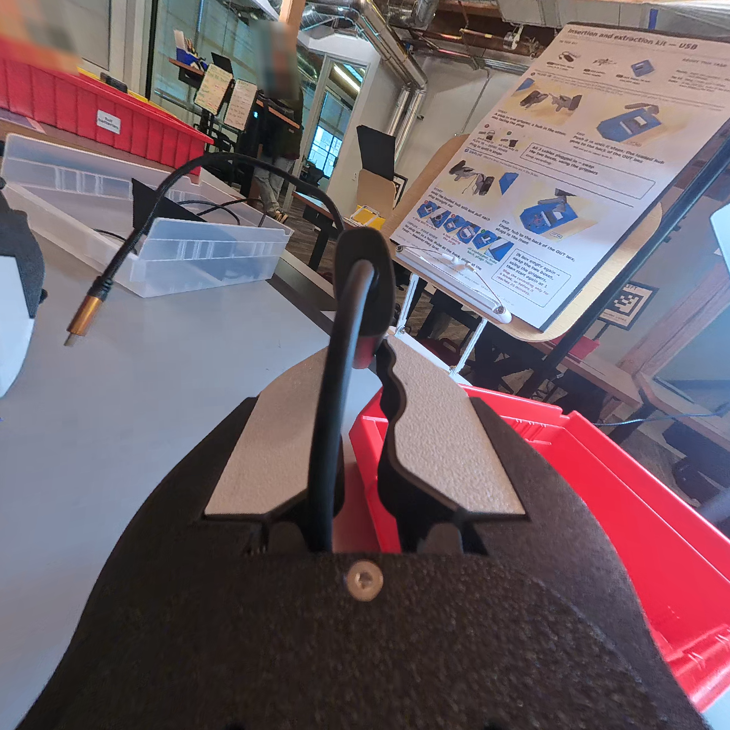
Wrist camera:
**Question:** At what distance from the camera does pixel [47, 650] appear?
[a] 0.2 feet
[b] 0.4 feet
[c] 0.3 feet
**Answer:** [b] 0.4 feet

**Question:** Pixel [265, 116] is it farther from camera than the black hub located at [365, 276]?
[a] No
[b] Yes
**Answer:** [b] Yes

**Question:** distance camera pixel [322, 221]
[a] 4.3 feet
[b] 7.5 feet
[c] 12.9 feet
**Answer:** [b] 7.5 feet

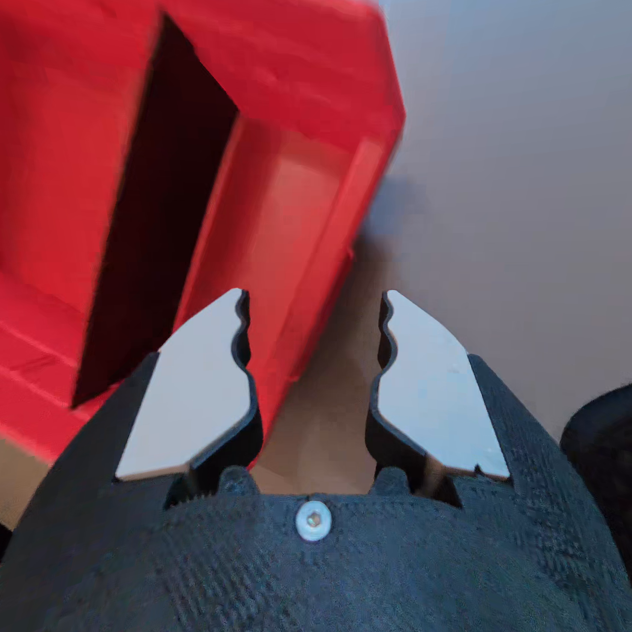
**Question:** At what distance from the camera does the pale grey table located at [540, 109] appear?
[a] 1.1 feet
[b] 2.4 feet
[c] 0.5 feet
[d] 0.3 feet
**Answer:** [c] 0.5 feet

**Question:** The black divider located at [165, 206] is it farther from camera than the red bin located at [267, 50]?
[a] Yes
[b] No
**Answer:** [a] Yes

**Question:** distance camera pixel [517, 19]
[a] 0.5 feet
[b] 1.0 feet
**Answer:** [a] 0.5 feet

